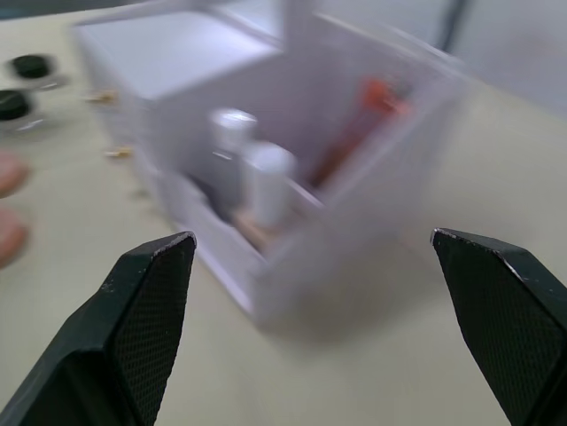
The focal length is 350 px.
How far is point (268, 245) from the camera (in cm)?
20.4
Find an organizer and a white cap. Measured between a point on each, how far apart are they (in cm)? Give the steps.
Organizer: at (215, 59), depth ≈ 25.8 cm
White cap: at (235, 126), depth ≈ 21.6 cm
Offset across the image ≈ 6.3 cm
Depth offset = 25.8 - 21.6 = 4.2 cm
Distance = √(offset across the image² + depth offset²) = √(6.3² + 4.2²) = 7.6 cm
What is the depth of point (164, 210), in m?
0.290
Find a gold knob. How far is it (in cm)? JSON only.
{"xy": [107, 97], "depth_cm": 26.8}
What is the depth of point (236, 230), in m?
0.221
